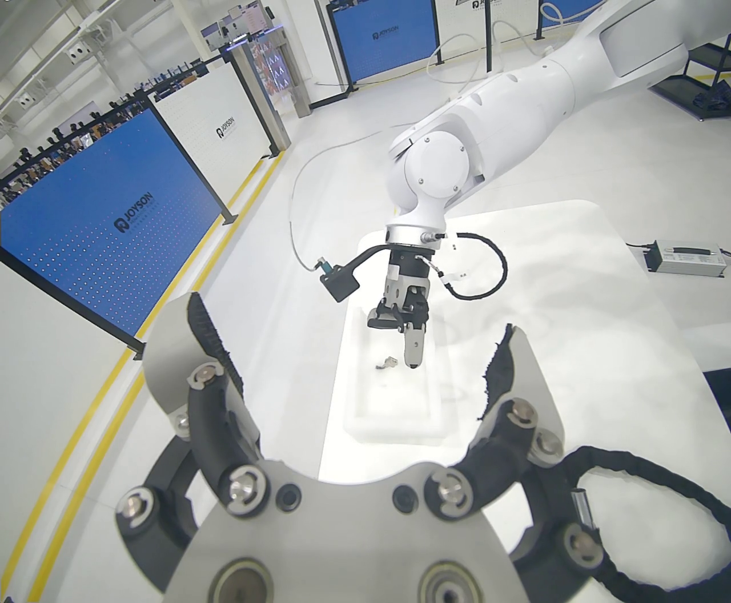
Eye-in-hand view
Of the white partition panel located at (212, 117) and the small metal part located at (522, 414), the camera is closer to the small metal part.
